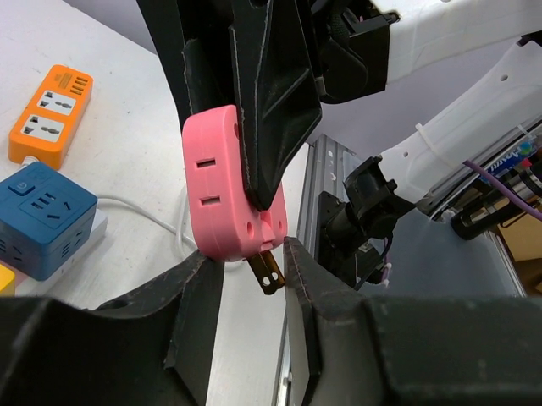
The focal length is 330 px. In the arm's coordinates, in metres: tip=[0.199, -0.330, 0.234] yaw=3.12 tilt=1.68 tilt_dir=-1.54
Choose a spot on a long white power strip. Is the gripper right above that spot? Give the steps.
Long white power strip: at (27, 287)
Where the gripper would land: (252, 243)
Error right in the picture ~ -0.111 m
Error up in the picture ~ 0.048 m, ignoring height (the point only appears below the landing spot because of the viewpoint)
Picture right, in the arm's axes = (cos(yaw), sin(yaw)) = (cos(3.12), sin(3.12)) = (-1.000, 0.022)
Picture up, in the arm's axes = (-sin(yaw), cos(yaw)) = (-0.022, -1.000)
Move = error right * picture right + error up * picture up = -0.111 * (-1.000, 0.022) + 0.048 * (-0.022, -1.000) = (0.110, -0.050) m
Goal = tip + move = (0.199, -0.330) + (0.110, -0.050) = (0.309, -0.380) m
Length of the move = sqrt(0.110**2 + (-0.050)**2) = 0.121 m
Lined up (within 0.02 m)? 0.121 >= 0.02, so no
